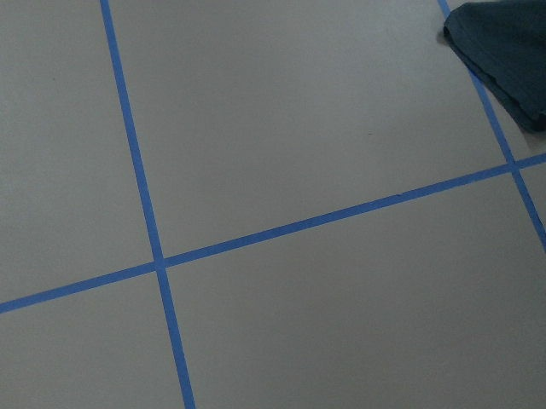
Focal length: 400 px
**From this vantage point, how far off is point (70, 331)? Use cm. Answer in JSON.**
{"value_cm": 39.9}

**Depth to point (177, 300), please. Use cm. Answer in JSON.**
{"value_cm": 40.7}

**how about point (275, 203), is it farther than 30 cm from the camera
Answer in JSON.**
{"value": true}

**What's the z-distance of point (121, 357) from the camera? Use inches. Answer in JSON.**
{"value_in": 15.5}

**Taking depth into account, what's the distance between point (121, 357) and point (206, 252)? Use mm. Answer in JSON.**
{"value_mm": 132}

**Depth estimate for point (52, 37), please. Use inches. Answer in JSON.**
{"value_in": 18.5}

